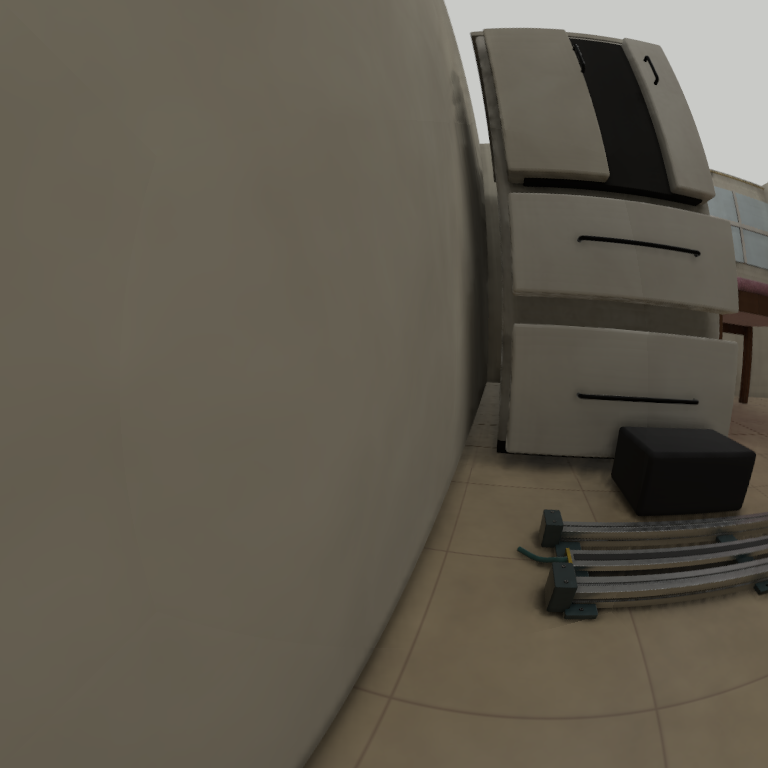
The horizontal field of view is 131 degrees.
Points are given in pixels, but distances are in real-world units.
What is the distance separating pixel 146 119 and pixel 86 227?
5.4 centimetres

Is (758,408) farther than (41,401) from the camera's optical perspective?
Yes

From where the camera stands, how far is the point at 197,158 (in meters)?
0.11

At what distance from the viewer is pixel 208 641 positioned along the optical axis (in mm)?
123

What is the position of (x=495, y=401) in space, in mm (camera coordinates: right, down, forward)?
(765, 120, 2222)

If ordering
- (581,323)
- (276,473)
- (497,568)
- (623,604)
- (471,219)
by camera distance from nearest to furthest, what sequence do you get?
(276,473)
(623,604)
(497,568)
(581,323)
(471,219)

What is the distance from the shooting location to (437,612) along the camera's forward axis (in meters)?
0.45

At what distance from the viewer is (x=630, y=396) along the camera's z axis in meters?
0.83

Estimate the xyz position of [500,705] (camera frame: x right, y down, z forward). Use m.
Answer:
(0.144, 0.398, 0.262)

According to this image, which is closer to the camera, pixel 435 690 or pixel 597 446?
pixel 435 690

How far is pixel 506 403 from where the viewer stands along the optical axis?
1182 mm

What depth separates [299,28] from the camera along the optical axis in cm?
14.4

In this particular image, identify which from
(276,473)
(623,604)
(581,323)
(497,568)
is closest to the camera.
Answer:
(276,473)

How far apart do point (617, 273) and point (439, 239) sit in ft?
2.14

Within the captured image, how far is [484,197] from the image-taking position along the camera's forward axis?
9.505 feet

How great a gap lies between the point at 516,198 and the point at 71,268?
3.744ft

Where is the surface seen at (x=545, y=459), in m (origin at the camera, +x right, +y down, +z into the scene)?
(0.593, 0.277, 1.118)

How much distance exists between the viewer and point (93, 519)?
0.264 ft

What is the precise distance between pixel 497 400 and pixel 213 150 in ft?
7.61

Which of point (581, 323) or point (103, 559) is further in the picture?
point (581, 323)

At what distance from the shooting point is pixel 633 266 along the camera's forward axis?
0.81 m

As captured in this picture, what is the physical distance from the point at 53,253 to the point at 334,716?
478mm

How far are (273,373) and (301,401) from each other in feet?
0.12
